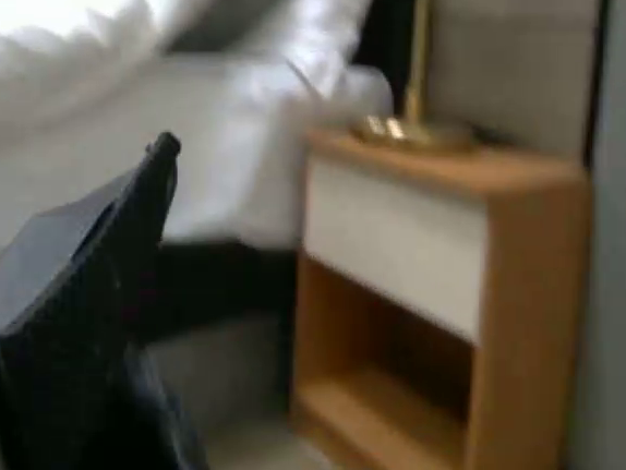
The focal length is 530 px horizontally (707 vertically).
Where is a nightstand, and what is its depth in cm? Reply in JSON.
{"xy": [443, 264], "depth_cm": 71.5}
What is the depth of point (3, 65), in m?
0.583
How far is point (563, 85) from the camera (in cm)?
88.8
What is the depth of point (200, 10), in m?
0.808
